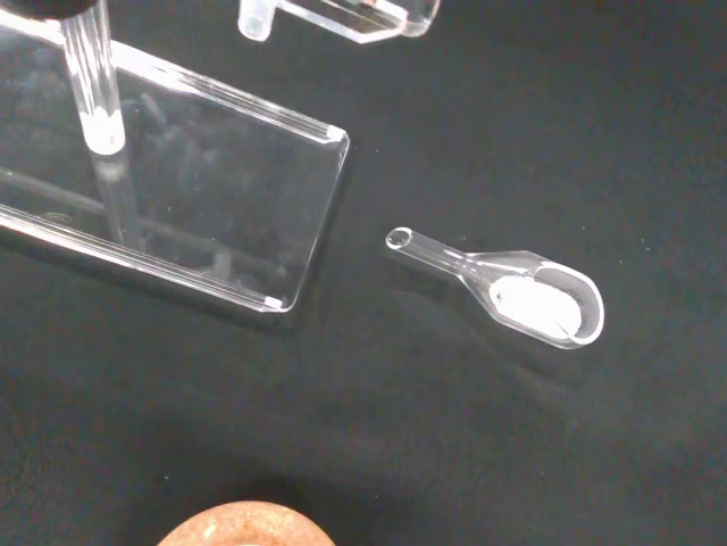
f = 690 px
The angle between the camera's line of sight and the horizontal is 66 degrees.
